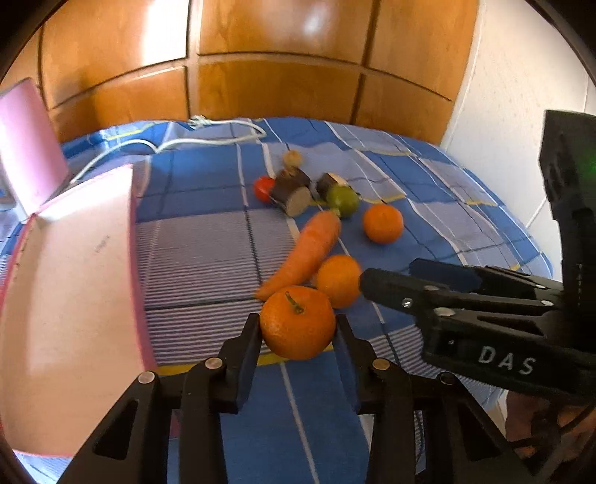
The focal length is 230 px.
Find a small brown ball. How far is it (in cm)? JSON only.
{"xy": [292, 158], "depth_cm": 28.7}
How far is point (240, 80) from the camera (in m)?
0.353
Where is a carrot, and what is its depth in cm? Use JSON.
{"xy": [306, 250], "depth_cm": 17.2}
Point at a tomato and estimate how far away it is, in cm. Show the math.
Pixel: (263, 188)
Endpoints: (260, 201), (265, 175)
Size in pixels = sqrt((265 - 260)^2 + (201 - 175)^2) = 26 px
Real size ≈ 2.8 cm
Distance = focal length * real size / size in pixels = 230 * 2.8 / 26 = 24.8 cm
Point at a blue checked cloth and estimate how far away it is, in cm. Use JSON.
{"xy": [194, 261], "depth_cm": 17.5}
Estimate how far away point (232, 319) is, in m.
0.147
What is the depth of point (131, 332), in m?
0.123
